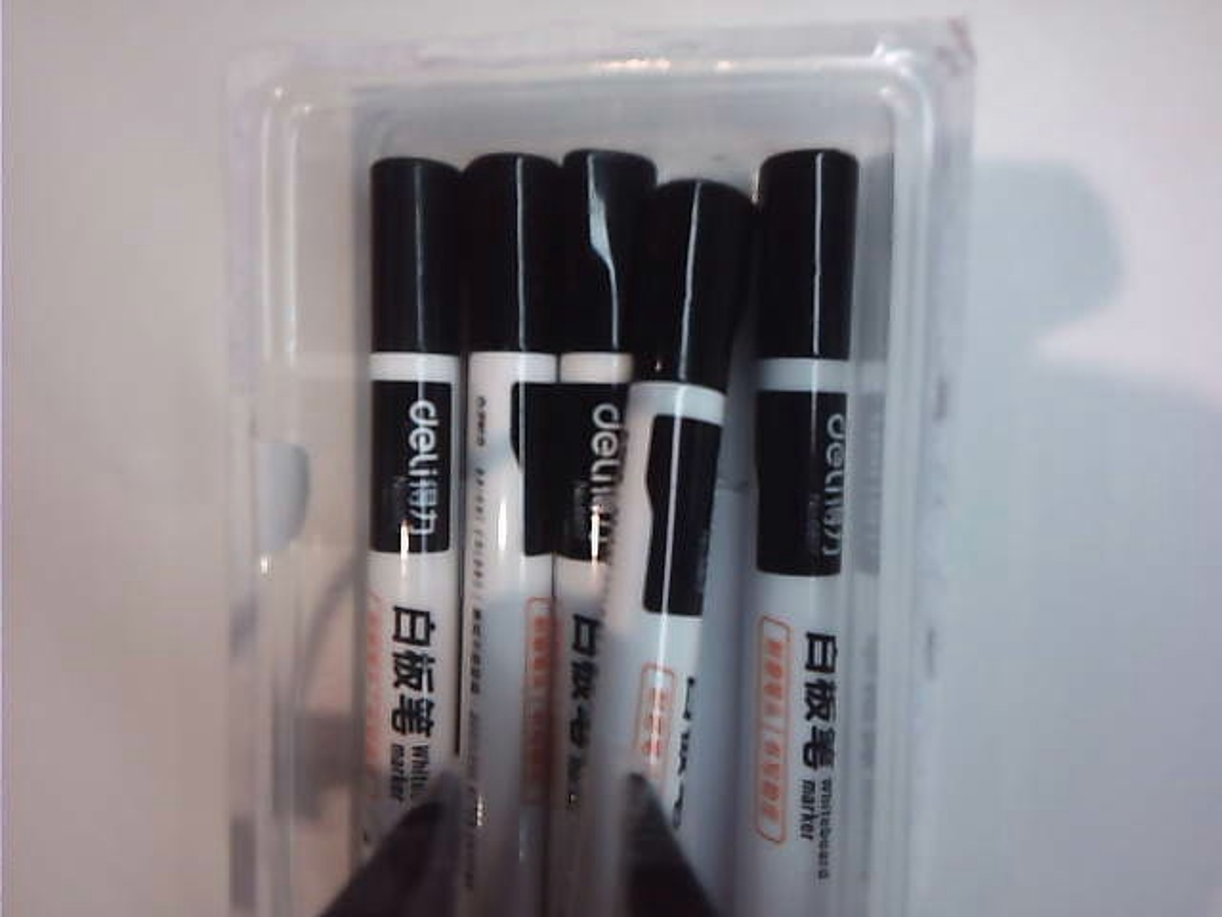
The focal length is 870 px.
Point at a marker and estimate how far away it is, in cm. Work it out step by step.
Location: (808, 186)
Opposite edges: (757, 531), (845, 534)
Apparent size = √((845 − 757)² + (534 − 531)²) = 88 px
Actual size ≈ 1.3 cm
Distance = focal length × actual size / apparent size = 870 × 1.3 / 88 = 12.9 cm
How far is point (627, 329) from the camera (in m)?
0.13
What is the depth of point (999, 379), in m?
0.14
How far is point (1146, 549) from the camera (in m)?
0.14
